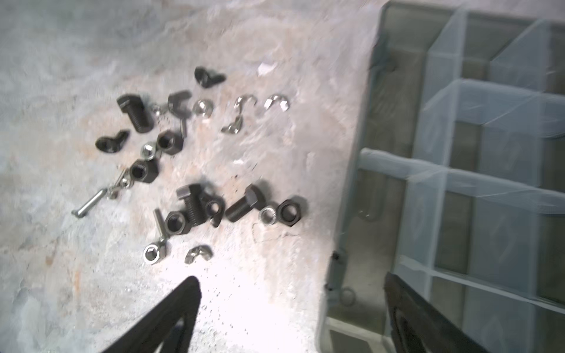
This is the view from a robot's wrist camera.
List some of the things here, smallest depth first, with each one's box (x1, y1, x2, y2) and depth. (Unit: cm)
1. black hex bolt: [176, 184, 207, 227], 20.9 cm
2. black hex bolt: [225, 184, 266, 222], 21.0 cm
3. black hex nut: [276, 199, 301, 227], 21.2 cm
4. black hex nut: [164, 211, 191, 235], 21.7 cm
5. silver screw: [153, 208, 169, 242], 21.7 cm
6. silver screw: [71, 188, 108, 218], 22.8 cm
7. black hex nut: [129, 159, 159, 183], 23.3 cm
8. black hex bolt: [117, 94, 153, 133], 23.6 cm
9. black hex nut: [157, 130, 183, 155], 23.7 cm
10. black hex bolt: [95, 130, 129, 153], 24.0 cm

